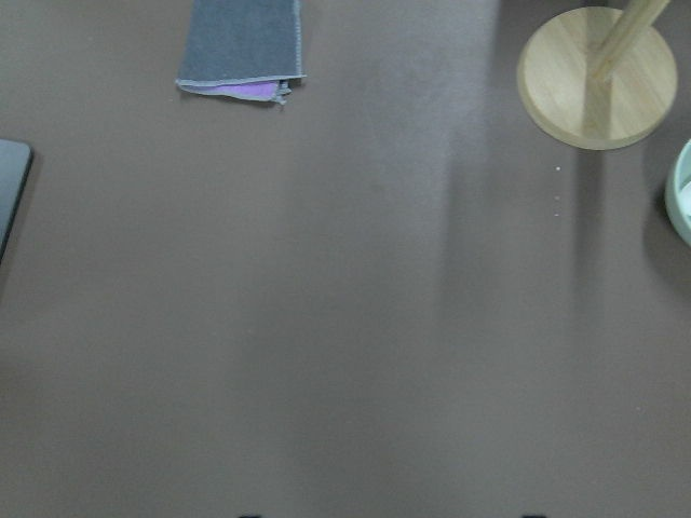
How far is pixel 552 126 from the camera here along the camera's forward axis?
48.4 centimetres

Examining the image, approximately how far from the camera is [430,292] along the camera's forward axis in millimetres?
471

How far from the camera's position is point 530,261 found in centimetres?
46.8

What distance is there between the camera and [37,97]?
552 mm

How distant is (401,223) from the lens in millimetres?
487

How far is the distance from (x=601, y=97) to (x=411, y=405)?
13.62 inches

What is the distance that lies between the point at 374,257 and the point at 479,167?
0.137m

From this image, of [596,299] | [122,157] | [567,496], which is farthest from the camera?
[122,157]

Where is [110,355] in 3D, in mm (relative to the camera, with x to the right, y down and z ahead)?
(-231, 96, 488)

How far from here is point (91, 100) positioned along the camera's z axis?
1.789 ft

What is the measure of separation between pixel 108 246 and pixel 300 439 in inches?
10.79

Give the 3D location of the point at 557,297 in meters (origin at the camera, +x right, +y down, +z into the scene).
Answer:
(0.194, 0.037, 0.459)

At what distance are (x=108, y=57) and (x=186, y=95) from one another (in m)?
0.106

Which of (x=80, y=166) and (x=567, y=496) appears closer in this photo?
(x=567, y=496)

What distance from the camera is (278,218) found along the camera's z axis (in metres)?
0.499

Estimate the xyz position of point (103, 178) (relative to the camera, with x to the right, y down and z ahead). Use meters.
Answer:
(-0.257, -0.083, 0.526)

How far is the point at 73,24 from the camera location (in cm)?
56.7

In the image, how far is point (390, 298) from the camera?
18.63 inches

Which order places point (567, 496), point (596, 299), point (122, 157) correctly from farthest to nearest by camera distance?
point (122, 157)
point (596, 299)
point (567, 496)

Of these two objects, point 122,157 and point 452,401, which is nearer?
point 452,401

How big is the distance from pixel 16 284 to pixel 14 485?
19.5 centimetres

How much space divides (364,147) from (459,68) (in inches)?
5.05

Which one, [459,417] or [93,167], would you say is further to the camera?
[93,167]
